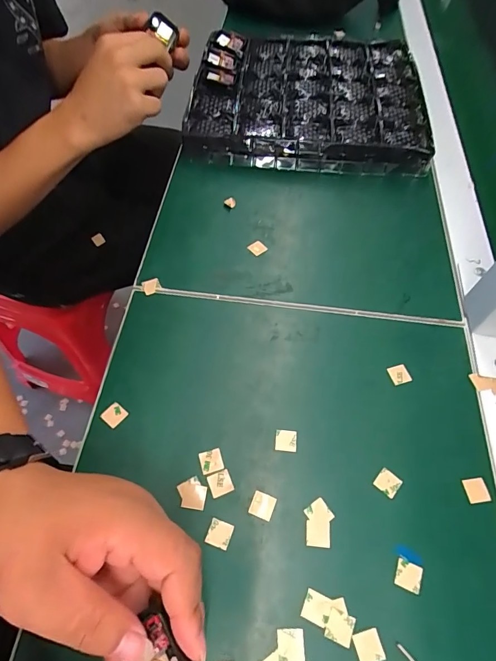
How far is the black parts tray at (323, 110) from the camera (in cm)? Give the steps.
Opposite edges: (184, 113), (431, 128)
Real size ≈ 31.8 cm
Size in the image = sqrt((431 - 184)^2 + (128 - 113)^2) = 247 px
Focal length ≈ 390 px
Depth = focal length * real size / size in the image = 390 * 31.8 / 247 = 50.2 cm
